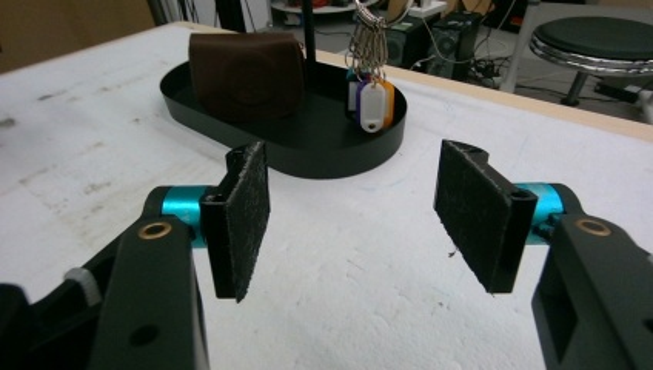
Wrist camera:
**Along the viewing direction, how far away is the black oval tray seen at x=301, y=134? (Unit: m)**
0.336 meters.

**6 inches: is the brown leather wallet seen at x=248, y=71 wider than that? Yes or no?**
No.

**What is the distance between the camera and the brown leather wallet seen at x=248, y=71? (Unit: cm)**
32.1 centimeters.

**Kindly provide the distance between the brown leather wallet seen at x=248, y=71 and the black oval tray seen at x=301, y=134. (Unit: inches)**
3.1 inches.

